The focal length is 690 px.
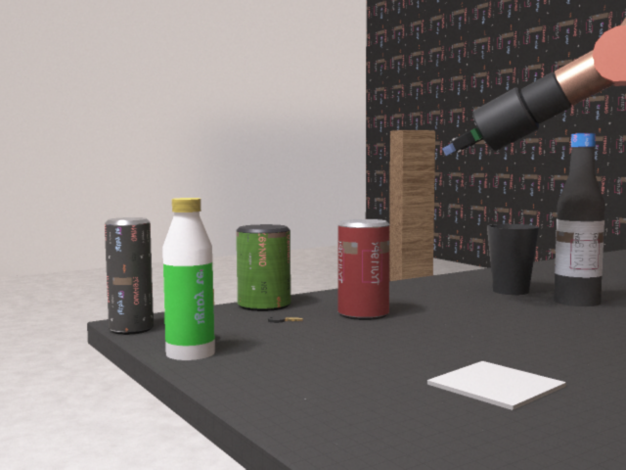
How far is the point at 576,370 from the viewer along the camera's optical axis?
673mm

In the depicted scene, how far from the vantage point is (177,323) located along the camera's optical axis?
2.298ft

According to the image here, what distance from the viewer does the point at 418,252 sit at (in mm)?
2430

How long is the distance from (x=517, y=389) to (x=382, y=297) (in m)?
0.288

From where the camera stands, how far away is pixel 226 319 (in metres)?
0.877

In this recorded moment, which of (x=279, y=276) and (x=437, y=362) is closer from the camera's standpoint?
(x=437, y=362)

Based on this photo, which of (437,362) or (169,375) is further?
(437,362)

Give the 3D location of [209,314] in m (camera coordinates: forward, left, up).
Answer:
(0.713, 0.107, -0.083)

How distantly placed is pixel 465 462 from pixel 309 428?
120 millimetres

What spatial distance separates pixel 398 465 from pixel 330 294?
22.56 inches

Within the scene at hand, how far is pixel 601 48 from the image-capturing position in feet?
2.589

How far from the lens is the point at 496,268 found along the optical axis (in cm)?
103.4

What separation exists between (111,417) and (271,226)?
1.485 metres

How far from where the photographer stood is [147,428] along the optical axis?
2.092 metres

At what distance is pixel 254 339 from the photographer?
30.87 inches

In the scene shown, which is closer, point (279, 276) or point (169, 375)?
point (169, 375)

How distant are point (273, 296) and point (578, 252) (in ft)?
1.354

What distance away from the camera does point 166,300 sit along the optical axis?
2.317 ft

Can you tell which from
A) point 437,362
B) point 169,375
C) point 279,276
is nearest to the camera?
point 169,375

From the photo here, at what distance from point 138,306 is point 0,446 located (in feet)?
4.752

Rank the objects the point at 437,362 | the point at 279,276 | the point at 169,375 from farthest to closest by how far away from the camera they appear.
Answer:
the point at 279,276 > the point at 437,362 > the point at 169,375

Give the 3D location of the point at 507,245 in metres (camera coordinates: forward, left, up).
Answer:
(1.014, -0.280, -0.015)

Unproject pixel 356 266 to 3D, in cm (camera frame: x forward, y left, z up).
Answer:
(86.4, -5.4, -4.0)
